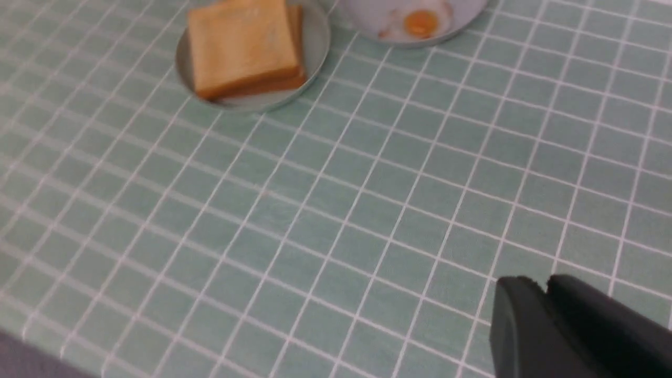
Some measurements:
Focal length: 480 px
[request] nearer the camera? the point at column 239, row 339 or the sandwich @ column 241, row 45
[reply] point at column 239, row 339
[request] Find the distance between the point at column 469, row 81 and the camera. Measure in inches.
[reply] 21
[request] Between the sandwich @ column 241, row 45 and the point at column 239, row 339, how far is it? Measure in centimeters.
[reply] 32
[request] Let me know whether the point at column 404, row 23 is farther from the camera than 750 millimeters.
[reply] no
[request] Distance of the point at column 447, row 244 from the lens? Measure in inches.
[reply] 18
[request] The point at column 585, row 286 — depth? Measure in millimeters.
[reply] 101
